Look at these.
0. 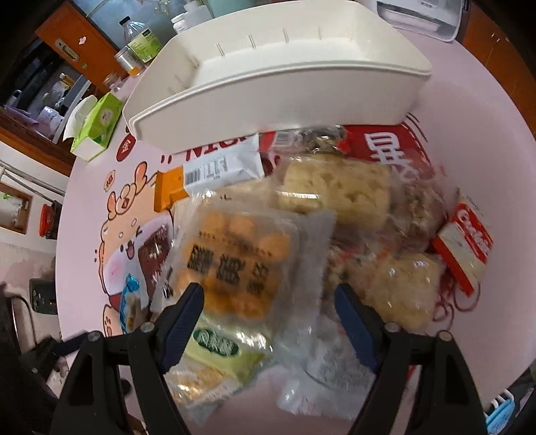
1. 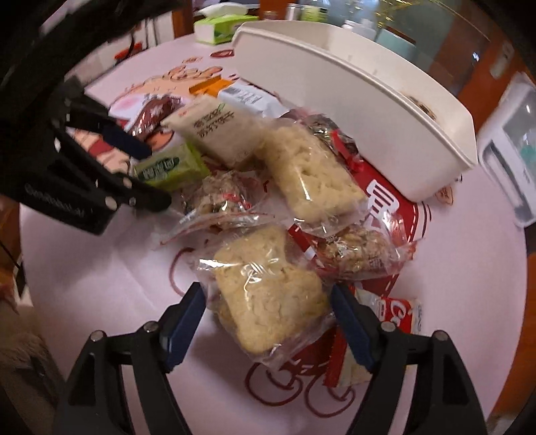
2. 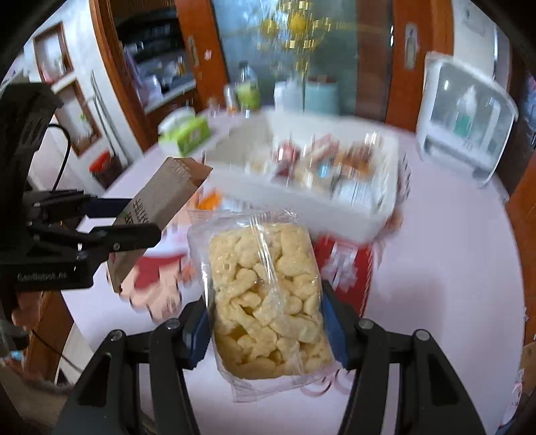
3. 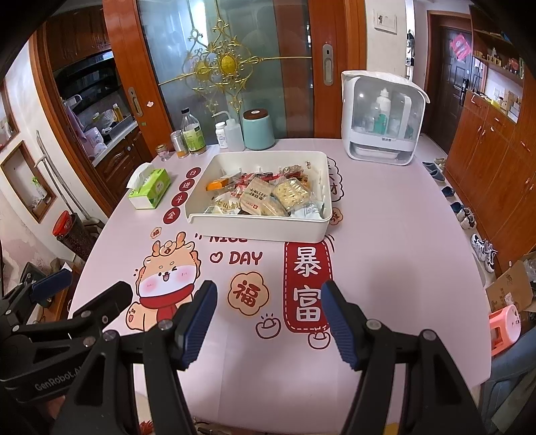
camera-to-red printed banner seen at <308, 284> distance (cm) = 37.6
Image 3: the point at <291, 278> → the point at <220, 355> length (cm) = 20.0
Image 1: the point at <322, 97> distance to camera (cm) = 16.7
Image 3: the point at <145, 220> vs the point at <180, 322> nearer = point at <180, 322>
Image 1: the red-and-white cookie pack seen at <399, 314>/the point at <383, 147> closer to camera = red-and-white cookie pack seen at <399, 314>
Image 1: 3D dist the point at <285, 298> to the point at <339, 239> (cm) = 4.8
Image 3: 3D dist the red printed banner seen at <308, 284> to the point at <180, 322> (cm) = 32.6
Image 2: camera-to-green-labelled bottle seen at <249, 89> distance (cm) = 55.9
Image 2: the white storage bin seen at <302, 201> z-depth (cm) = 27.2
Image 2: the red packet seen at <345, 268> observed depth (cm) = 27.2
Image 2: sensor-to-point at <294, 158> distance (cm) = 36.0
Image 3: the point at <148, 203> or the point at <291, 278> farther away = point at <148, 203>
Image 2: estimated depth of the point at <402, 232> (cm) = 29.5
